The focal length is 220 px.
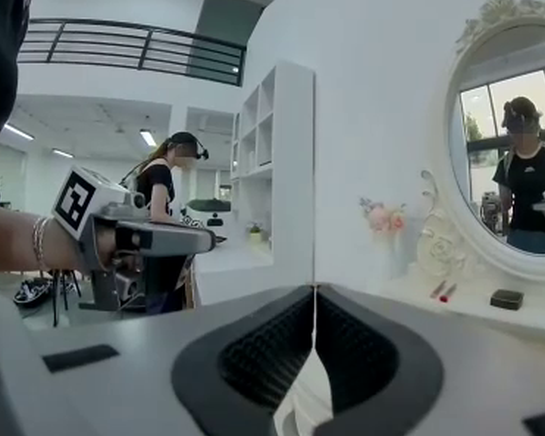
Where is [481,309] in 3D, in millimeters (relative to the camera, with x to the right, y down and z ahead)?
(421, 216, 333)

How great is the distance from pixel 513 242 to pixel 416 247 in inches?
11.02

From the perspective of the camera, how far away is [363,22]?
73.0cm

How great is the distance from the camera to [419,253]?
1.846ft

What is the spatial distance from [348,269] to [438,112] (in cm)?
72.8

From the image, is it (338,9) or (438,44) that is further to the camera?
(338,9)

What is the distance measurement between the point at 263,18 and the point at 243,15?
1387 mm

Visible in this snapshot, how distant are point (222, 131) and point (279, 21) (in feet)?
7.53

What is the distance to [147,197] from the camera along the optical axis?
4.011 feet

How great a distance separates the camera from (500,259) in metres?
0.35

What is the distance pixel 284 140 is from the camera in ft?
3.77

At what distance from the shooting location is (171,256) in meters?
0.24

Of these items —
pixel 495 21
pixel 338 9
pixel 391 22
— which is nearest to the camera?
pixel 495 21

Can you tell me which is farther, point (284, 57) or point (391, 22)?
point (284, 57)

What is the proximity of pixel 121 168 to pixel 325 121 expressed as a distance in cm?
510.8

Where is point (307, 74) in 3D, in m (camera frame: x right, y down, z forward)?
(0.191, -0.887, 1.175)

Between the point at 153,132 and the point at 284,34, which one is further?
the point at 153,132

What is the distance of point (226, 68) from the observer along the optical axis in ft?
10.86

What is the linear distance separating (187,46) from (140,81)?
105.3 cm

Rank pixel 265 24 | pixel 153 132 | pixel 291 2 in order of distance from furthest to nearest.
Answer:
1. pixel 153 132
2. pixel 265 24
3. pixel 291 2

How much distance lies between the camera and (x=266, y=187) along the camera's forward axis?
1.71 metres

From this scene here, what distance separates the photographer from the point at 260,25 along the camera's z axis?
2.57m

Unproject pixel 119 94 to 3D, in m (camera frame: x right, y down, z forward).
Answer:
(-2.260, -1.628, 2.641)
